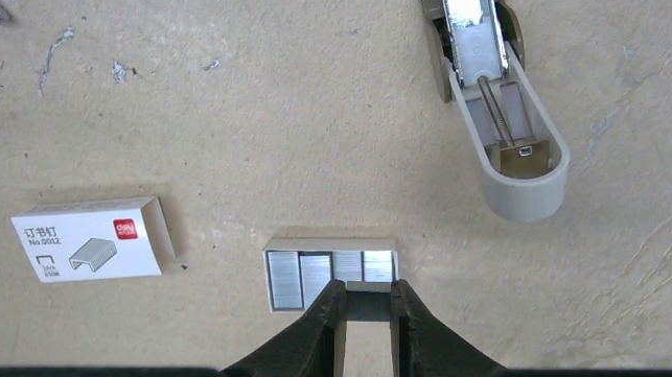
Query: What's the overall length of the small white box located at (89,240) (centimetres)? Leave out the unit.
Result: 5.6
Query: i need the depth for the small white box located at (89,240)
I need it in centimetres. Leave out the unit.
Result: 18.1
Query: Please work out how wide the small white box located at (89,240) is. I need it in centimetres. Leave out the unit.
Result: 3.2
